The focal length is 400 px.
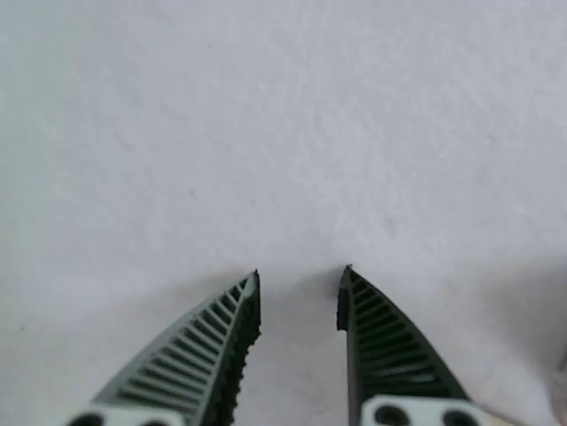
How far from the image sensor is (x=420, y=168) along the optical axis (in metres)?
0.119

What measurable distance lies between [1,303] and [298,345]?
9.9 cm

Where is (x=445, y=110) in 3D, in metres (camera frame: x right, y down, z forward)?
(0.047, -0.030, 0.116)

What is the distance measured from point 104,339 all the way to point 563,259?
147 millimetres

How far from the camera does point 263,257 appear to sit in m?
0.125

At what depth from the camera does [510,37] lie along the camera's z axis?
0.368 ft

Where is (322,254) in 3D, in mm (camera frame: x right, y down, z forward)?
(12, 13, 124)

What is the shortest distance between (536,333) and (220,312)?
99 millimetres

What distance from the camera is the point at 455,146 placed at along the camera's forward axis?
0.118 meters

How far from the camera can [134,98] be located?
0.119 meters

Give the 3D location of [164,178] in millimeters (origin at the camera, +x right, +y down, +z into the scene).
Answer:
(-36, -11, 122)

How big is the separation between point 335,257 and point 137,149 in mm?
69

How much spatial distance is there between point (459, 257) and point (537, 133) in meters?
0.042

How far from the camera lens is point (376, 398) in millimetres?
70

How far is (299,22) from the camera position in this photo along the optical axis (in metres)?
0.113

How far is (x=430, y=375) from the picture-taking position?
0.250 ft

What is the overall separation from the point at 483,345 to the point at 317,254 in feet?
0.198

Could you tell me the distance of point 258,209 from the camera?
0.402ft
